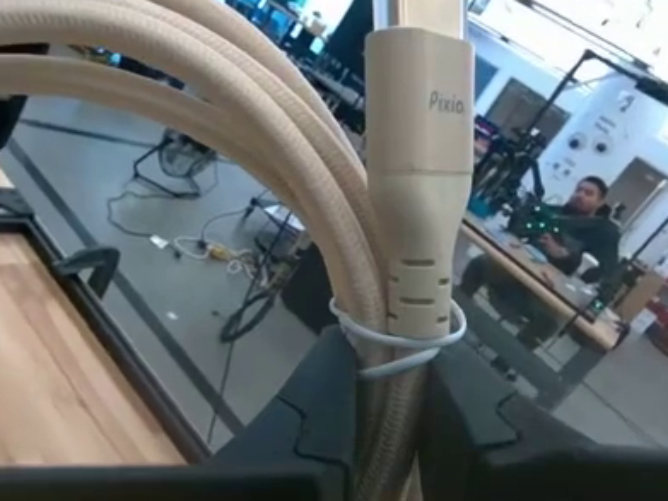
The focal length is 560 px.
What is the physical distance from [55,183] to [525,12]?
4062mm

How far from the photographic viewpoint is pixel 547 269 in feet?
9.283

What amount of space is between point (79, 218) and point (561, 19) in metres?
4.155

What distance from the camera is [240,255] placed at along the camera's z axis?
10.318ft

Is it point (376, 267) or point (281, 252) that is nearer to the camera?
point (376, 267)

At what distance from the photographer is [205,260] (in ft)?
9.414

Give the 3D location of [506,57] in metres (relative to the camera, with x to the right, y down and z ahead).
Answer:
(1.442, -1.620, 4.698)

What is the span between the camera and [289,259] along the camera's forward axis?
2.978 m

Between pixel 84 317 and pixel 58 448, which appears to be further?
pixel 84 317

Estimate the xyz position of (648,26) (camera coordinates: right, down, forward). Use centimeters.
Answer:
(250.6, -178.7, 448.0)

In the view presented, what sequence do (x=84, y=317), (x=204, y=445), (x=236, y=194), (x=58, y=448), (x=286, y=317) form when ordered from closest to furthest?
(x=58, y=448)
(x=204, y=445)
(x=84, y=317)
(x=286, y=317)
(x=236, y=194)

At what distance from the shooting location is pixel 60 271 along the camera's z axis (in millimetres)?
702

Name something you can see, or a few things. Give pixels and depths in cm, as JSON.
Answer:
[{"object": "tied plug", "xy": [381, 354], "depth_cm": 9.3}]

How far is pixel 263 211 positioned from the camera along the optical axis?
12.023 ft

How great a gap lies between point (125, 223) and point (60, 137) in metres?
0.828

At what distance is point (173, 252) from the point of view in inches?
108.78

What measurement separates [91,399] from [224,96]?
58.3cm

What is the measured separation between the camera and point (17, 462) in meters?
0.483
